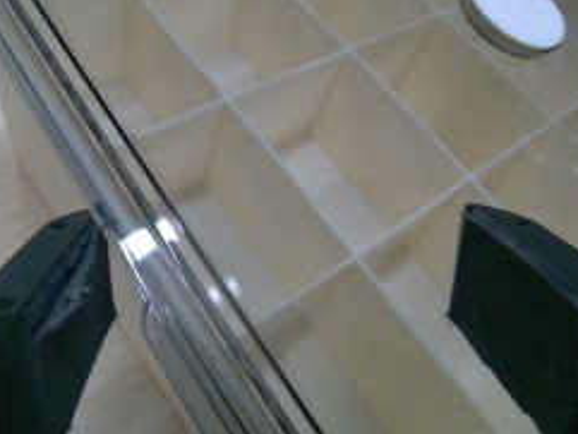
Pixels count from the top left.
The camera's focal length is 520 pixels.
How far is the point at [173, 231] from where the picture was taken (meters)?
Depth: 0.101 meters.

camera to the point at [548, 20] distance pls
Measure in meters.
That's 0.184 meters.

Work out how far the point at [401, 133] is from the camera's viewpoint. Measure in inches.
It's roughly 7.6 inches from the lens.

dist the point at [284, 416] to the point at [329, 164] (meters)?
0.150 meters or so.

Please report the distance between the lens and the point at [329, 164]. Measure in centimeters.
Estimated at 22.4 centimeters.

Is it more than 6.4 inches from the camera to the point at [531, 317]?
no

